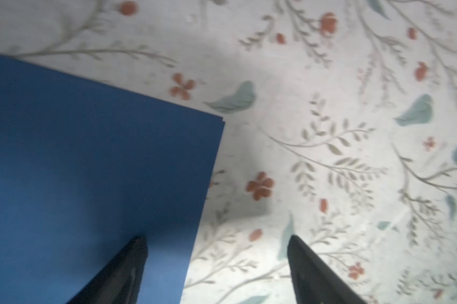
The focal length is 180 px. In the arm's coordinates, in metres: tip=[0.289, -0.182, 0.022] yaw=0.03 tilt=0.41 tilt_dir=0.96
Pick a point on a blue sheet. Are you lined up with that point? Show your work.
Blue sheet: pixel (84, 161)
Where the gripper would land: (210, 232)
Gap right in the image: about -0.061 m
Gap up in the image: about 0.043 m
Image right, in the arm's axes = (cos(yaw), sin(yaw)) = (cos(0.03), sin(0.03)) = (1.000, 0.030)
Image up, in the arm's axes = (-sin(yaw), cos(yaw)) = (-0.030, 1.000)
Move = gap right * image right + gap up * image up = -0.061 * (1.000, 0.030) + 0.043 * (-0.030, 1.000) = (-0.062, 0.041) m
Target = tip + move = (0.289, -0.182) + (-0.062, 0.041) = (0.227, -0.141) m
Length of the move = sqrt((-0.062)^2 + 0.041^2) = 0.074 m
Lined up (within 0.02 m)? 0.074 >= 0.02, so no
